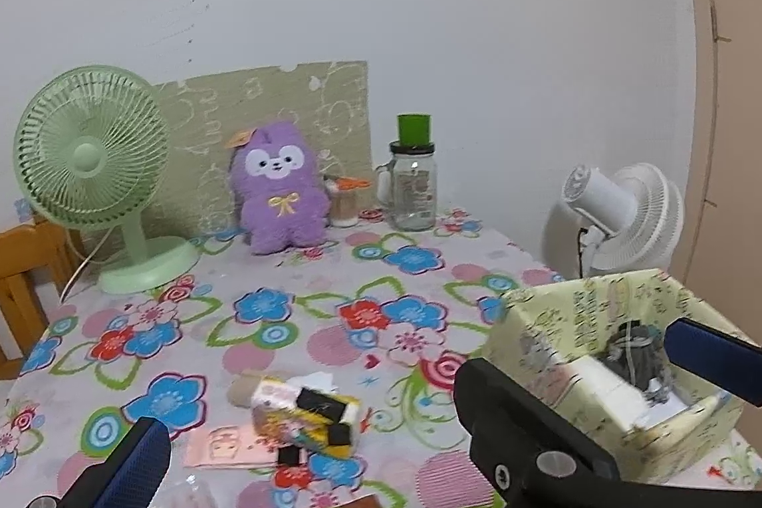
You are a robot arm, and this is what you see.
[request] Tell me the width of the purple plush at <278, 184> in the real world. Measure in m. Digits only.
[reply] 0.130
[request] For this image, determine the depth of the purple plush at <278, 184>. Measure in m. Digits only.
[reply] 0.588
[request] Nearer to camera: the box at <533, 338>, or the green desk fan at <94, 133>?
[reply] box
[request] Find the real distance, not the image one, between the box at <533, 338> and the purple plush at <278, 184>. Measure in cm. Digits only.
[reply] 45.4
